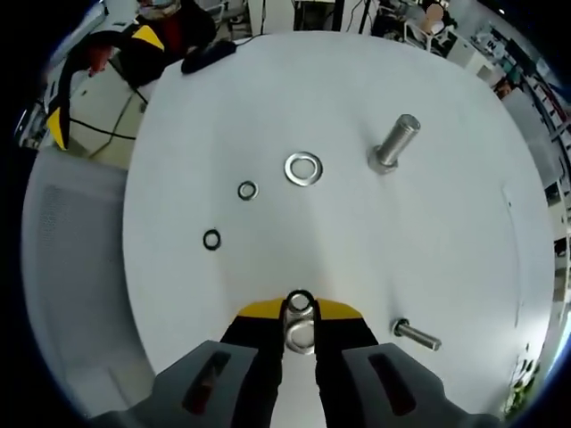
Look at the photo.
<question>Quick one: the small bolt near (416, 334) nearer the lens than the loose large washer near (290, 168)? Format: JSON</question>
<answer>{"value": true}</answer>
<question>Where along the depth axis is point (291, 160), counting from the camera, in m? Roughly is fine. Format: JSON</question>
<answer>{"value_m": 0.17}</answer>
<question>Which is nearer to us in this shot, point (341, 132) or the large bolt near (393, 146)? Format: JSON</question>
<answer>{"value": "large bolt near (393, 146)"}</answer>
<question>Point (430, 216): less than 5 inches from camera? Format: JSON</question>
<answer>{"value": false}</answer>
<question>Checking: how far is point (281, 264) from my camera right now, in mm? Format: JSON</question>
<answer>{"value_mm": 150}</answer>
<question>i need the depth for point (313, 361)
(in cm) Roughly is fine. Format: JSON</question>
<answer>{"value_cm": 13}</answer>
